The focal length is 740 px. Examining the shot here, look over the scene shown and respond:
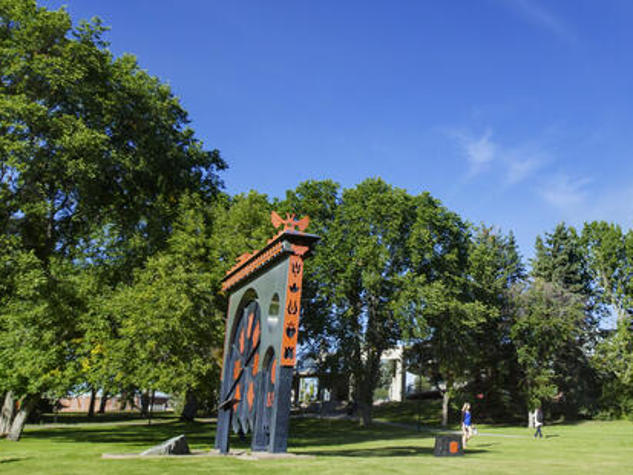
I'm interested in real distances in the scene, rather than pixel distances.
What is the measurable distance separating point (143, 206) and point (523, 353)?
1054 inches

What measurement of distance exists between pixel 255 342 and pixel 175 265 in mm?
11125

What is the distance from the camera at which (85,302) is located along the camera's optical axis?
99.3 feet

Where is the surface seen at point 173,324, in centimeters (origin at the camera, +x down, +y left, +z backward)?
(285, 452, -2884)

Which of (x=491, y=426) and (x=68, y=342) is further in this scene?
(x=491, y=426)

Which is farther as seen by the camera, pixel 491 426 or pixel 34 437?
pixel 491 426

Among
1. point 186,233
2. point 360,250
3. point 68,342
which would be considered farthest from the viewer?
point 360,250

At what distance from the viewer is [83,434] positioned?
1476 inches

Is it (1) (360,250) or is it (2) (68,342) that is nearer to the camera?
(2) (68,342)

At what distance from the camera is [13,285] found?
30728mm

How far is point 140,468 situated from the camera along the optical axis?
56.8ft

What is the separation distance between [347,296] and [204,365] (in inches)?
676

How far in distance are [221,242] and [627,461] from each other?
71.3 ft

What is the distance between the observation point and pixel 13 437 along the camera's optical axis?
101 ft

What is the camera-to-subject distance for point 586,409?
56.7 meters

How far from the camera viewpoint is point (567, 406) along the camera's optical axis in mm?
56563

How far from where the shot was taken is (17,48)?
31.2 metres

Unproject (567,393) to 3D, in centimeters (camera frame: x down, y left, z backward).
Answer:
(1173, -1908, -5449)

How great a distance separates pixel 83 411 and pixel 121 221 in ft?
139

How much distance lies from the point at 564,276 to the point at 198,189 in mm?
33076

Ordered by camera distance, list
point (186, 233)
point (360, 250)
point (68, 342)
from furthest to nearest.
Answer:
point (360, 250) > point (186, 233) > point (68, 342)

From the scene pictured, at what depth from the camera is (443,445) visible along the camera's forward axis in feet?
67.1

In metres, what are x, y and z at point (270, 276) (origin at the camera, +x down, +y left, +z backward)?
(0.89, 0.90, -19.90)
